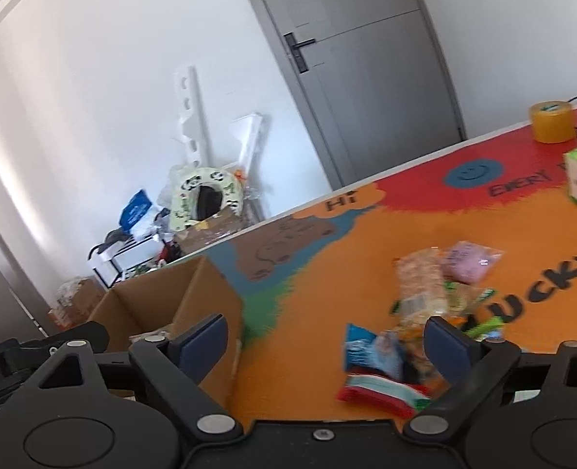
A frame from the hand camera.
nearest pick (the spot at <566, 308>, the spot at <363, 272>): the spot at <566, 308>
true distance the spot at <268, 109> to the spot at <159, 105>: 62 centimetres
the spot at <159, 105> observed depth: 186 centimetres
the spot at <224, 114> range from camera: 189 centimetres
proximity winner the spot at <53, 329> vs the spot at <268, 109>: the spot at <268, 109>
